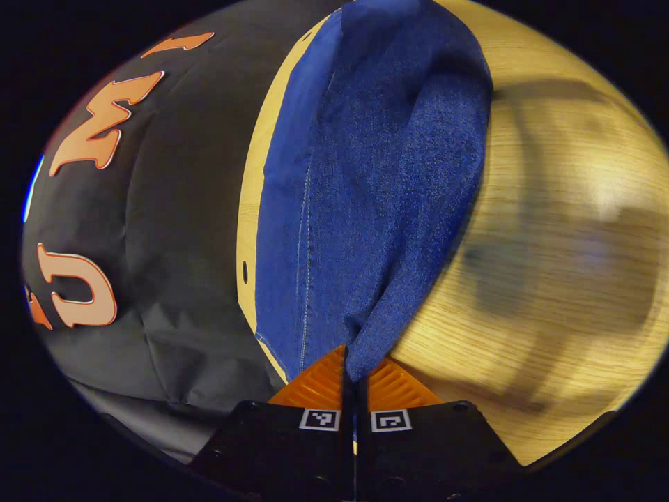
From the lens, the surface at (x=469, y=215) is about 86 millimetres away.
As far as I can tell, the jeans at pixel (x=362, y=209) are 133 millimetres from the camera.
The camera depth at the surface at (x=412, y=185) is 96 millimetres.
The nearer to the camera, of the surface at (x=267, y=338) and the surface at (x=490, y=170), is the surface at (x=490, y=170).
Given the surface at (x=203, y=370) and the surface at (x=487, y=301), the farther one from the lens is the surface at (x=203, y=370).
From the viewpoint of this photo, the surface at (x=489, y=238) is 78 millimetres away.
Going straight from the surface at (x=267, y=338) to the jeans at pixel (x=362, y=209) covers 297 millimetres.
